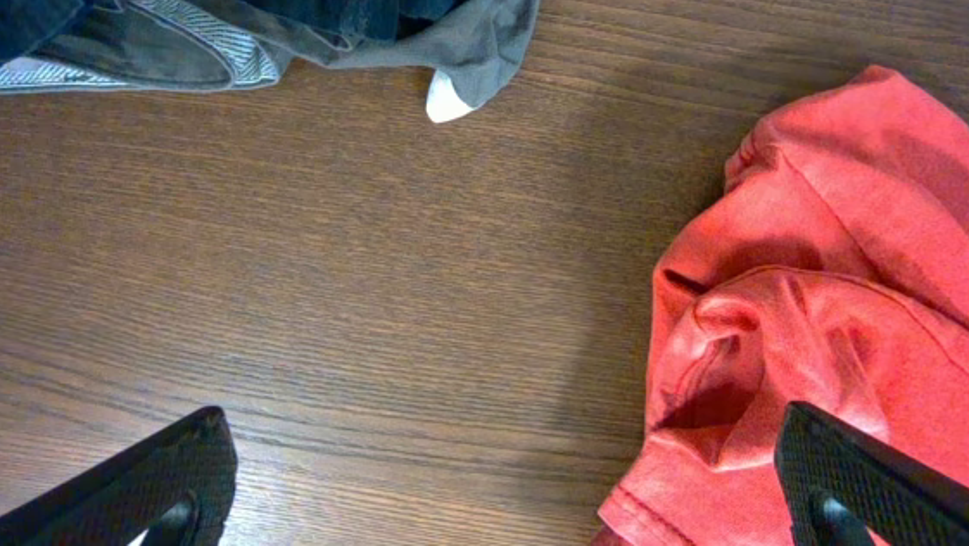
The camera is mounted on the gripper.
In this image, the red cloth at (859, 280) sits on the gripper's right.
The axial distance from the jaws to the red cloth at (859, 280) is 8.6 centimeters.
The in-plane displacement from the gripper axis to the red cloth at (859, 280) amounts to 11.5 centimeters right and 2.1 centimeters down.
